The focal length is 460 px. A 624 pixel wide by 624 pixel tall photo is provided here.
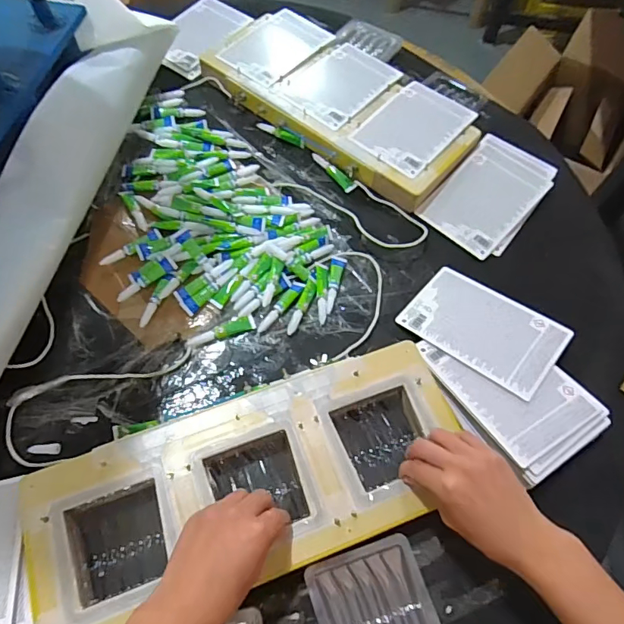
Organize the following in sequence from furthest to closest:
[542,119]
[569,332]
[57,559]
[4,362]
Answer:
[542,119] > [569,332] > [4,362] > [57,559]

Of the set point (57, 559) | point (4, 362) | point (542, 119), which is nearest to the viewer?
point (57, 559)

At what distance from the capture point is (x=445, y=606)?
437 millimetres

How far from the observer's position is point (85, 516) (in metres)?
0.423

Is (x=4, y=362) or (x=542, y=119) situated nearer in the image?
(x=4, y=362)

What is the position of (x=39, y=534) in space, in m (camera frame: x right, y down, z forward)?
(-0.251, 0.204, 0.410)

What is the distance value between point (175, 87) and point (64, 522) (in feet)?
2.114

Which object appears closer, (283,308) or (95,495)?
(95,495)

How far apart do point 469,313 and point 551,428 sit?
154 mm

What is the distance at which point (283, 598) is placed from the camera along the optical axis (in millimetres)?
433

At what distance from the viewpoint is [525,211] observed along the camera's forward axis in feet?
2.112

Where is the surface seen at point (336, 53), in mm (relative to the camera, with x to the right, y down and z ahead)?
(38, -411, 744)

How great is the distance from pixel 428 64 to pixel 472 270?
16.01 inches

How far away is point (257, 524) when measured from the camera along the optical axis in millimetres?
356

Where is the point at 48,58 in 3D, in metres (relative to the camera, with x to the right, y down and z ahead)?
(-0.317, -0.305, 0.548)

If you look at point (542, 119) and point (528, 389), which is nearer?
point (528, 389)

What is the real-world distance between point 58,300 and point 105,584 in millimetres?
329

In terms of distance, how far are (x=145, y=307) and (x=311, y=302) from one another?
0.200 metres

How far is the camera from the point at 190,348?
0.539 m

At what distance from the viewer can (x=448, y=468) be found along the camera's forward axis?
15.66 inches

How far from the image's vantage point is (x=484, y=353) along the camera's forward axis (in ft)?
1.746

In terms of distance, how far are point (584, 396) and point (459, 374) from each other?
5.12 inches

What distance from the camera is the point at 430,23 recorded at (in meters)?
2.238
